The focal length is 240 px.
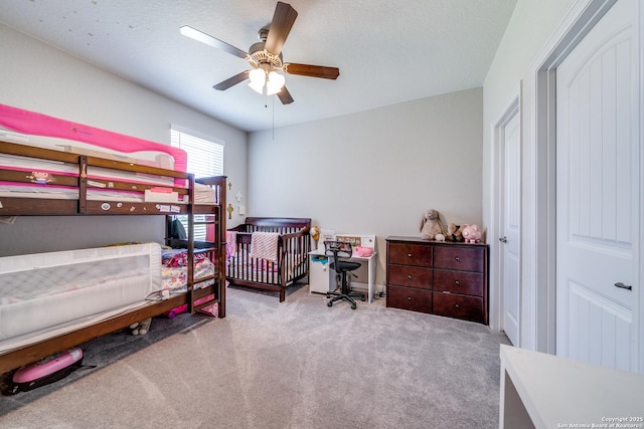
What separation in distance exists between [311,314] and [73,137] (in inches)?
109

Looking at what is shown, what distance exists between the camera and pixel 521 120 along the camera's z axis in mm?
1587

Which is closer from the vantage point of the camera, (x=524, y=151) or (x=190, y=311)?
(x=524, y=151)

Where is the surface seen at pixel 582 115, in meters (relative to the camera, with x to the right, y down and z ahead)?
(1.25, -0.48, 1.13)

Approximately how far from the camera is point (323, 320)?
8.15ft

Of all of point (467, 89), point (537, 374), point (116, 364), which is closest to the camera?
point (537, 374)

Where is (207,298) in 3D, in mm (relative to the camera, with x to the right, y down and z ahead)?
(-1197, 886, 2465)

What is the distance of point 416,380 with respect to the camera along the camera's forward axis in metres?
1.62

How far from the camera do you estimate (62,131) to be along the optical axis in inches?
76.7

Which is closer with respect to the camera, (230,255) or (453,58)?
(453,58)

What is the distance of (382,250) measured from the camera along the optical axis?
11.1 ft

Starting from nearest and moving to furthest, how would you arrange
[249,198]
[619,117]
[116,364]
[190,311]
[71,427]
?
[619,117]
[71,427]
[116,364]
[190,311]
[249,198]

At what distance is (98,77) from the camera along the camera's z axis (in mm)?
2408

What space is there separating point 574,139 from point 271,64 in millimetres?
1987

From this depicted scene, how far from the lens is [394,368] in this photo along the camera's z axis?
5.72ft

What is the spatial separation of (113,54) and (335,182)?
9.24 feet

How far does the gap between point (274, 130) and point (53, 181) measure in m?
3.12

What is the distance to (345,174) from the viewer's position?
362 centimetres

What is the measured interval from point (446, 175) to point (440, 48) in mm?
1432

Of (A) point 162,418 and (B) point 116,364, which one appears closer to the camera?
(A) point 162,418

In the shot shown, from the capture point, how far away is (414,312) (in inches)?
106

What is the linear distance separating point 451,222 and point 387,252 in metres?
0.92

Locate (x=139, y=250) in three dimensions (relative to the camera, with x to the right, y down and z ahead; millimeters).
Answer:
(-1473, 292, 1896)
